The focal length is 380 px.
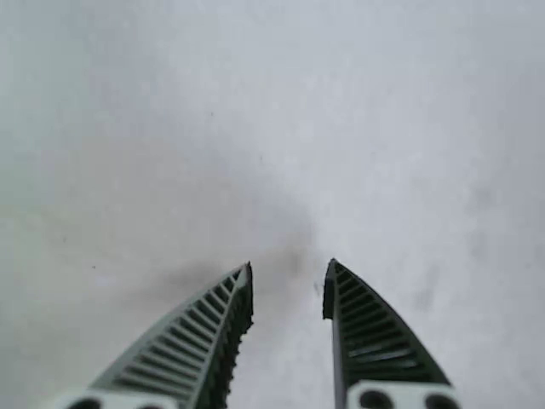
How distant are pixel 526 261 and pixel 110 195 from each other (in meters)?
0.150

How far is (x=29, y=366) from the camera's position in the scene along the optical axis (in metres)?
0.134

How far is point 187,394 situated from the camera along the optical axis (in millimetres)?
81

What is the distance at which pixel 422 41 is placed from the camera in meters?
0.139

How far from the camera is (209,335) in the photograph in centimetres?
9.6

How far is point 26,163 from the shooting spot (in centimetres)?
13.6

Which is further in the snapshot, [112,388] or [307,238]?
[307,238]

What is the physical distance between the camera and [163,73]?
13.7 centimetres

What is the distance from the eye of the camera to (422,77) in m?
0.139

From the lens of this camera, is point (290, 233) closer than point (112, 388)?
No

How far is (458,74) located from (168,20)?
0.347ft

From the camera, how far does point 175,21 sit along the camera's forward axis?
0.138 metres

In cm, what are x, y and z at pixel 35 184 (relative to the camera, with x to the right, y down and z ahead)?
(-8.3, -0.7, 13.5)

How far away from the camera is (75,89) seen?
0.448 ft

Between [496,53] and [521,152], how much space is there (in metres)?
0.037

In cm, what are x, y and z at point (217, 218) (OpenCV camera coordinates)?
(-1.9, 0.5, 13.6)

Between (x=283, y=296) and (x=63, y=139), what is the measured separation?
0.095 meters

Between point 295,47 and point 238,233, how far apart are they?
6.9 centimetres

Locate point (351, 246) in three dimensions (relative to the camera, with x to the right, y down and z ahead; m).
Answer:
(0.028, 0.015, 0.137)

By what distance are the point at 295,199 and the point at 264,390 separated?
0.068m

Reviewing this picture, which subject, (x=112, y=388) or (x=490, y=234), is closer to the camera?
(x=112, y=388)
